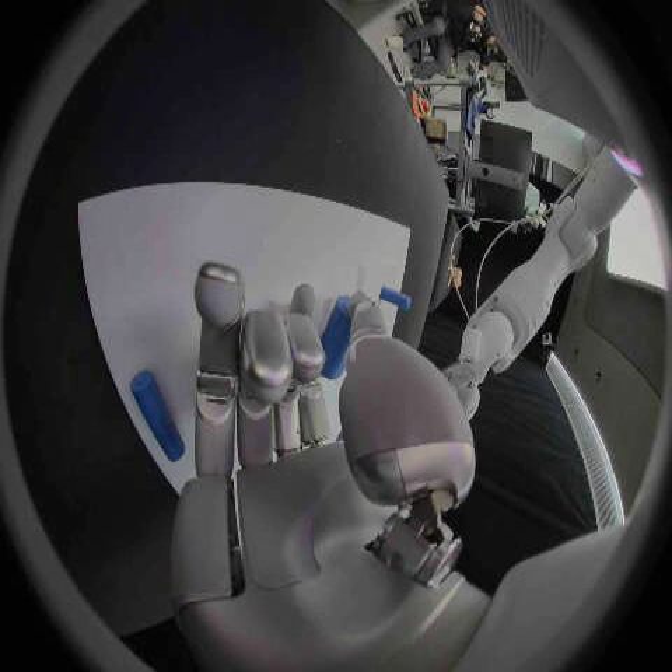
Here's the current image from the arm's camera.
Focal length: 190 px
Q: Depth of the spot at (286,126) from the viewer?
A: Around 97 mm.
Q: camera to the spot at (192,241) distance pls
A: Close to 83 mm.
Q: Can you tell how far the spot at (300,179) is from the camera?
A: That's 122 mm.
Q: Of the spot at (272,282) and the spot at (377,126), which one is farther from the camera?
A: That's the spot at (377,126).
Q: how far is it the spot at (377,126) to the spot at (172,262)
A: That's roughly 224 mm.
